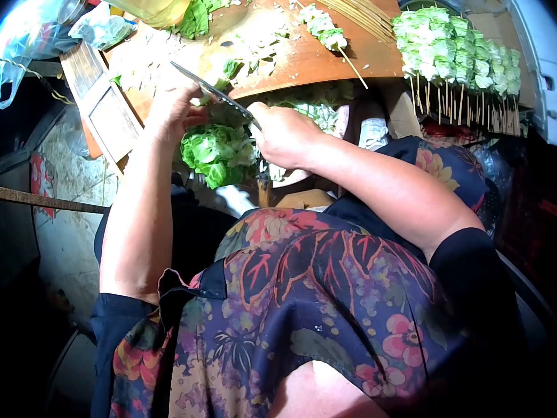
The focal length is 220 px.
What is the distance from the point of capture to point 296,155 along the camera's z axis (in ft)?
0.848

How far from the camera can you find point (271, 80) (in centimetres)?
33.0

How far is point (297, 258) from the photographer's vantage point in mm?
165

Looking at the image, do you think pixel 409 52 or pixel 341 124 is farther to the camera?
pixel 341 124

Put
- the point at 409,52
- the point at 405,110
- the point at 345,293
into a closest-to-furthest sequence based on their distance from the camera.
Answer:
the point at 345,293, the point at 409,52, the point at 405,110

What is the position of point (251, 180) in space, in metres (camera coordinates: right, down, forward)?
(-0.064, -0.067, 0.512)

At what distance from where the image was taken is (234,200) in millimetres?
702

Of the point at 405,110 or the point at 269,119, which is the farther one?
the point at 405,110

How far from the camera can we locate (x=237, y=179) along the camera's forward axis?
475mm

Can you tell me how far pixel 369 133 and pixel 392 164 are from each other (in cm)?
39.7

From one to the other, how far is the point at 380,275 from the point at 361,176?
4.48 inches

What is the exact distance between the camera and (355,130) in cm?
61.7

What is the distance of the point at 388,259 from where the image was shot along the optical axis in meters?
0.162

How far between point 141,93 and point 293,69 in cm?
30.7

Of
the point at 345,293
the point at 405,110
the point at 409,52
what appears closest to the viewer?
the point at 345,293

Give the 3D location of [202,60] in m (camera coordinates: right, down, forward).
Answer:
(-0.141, -0.270, 0.305)

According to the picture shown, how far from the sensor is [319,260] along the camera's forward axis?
0.562 ft

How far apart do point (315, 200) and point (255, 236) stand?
0.303 meters

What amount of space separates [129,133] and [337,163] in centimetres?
38.9

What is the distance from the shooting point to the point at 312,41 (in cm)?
29.9

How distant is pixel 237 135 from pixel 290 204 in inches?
8.23

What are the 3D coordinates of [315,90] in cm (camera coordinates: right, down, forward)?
(8.3, -26.7, 42.6)
